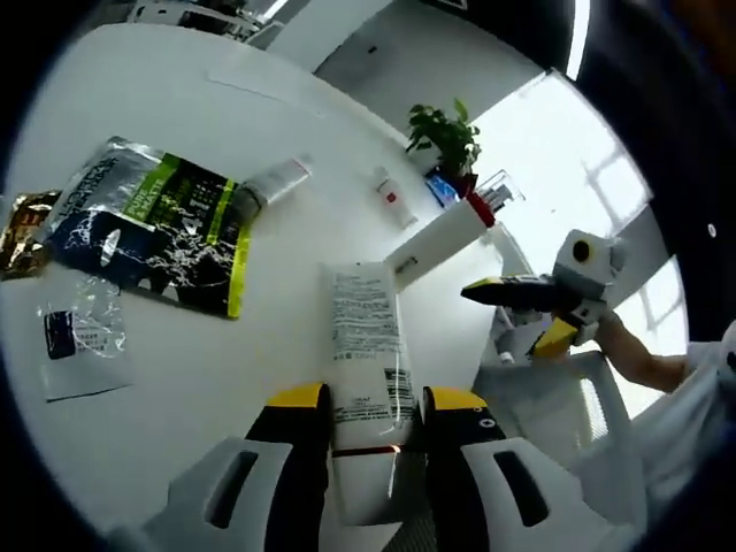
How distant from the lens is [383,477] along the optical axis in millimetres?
66

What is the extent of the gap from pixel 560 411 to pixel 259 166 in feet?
1.436

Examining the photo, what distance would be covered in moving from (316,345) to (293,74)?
86.1 cm

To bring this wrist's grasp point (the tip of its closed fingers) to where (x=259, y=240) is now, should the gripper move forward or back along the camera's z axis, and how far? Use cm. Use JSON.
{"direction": "forward", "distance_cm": 4.3}

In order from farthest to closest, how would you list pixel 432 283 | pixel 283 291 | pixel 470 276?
pixel 470 276 → pixel 432 283 → pixel 283 291

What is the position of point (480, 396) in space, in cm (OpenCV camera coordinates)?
(14.1, 15.8, 27.2)

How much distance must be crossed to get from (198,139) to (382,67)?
316.3cm

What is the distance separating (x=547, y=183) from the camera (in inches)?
71.26

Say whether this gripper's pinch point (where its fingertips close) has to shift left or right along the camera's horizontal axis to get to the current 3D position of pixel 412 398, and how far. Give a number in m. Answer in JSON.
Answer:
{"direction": "right", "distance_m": 0.021}

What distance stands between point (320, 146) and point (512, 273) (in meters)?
2.304

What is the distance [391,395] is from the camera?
101mm

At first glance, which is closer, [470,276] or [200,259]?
[200,259]

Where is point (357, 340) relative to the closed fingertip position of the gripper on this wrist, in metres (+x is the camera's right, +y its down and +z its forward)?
(-0.006, -0.016, 0.002)

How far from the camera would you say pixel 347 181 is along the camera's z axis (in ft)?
1.125

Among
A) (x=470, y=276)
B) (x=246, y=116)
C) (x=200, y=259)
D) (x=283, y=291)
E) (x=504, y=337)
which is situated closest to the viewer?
(x=200, y=259)

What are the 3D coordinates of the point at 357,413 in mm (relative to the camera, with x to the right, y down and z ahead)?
(-7, 59, 93)

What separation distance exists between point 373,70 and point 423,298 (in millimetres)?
3209

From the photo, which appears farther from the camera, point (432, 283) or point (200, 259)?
point (432, 283)

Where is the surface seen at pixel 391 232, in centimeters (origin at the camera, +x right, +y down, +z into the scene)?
(2.7, -6.2, 34.8)

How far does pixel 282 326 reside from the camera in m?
0.146

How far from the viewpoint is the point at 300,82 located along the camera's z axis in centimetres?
55.1

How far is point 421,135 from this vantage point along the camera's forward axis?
84.9 cm

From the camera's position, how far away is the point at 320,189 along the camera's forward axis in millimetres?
273

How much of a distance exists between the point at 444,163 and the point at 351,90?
8.149ft

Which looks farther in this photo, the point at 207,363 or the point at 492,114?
the point at 492,114

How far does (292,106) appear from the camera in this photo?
0.377 m

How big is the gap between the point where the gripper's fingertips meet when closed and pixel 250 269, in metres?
0.100
